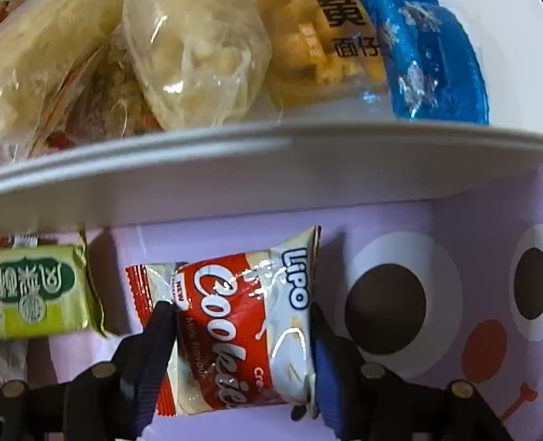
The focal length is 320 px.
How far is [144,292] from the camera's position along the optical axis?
0.12 m

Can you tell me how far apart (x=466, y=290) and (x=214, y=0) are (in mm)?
160

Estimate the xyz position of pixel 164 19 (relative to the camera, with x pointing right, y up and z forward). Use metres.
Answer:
(-0.033, 0.067, 0.085)

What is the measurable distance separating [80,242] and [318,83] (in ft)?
0.38

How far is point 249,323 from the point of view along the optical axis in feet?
0.33

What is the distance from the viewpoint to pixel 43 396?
0.189 ft

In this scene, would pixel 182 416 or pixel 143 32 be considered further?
pixel 182 416

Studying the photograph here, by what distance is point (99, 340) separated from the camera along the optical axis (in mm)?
122

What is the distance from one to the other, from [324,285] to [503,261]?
4.00 inches

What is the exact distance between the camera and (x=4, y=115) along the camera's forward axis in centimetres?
7.4

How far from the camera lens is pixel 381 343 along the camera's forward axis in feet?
0.41

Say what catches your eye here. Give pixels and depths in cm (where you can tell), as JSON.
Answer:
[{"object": "cookie packet", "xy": [251, 321], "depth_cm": 10.2}, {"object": "white bin", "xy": [214, 176]}]

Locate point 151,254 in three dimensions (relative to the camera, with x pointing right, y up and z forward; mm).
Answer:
(-52, -15, 129)

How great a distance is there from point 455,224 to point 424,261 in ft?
0.09

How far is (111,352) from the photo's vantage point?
121 millimetres

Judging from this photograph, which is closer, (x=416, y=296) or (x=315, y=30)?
(x=315, y=30)

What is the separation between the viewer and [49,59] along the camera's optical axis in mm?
80

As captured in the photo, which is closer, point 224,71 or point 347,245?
point 224,71
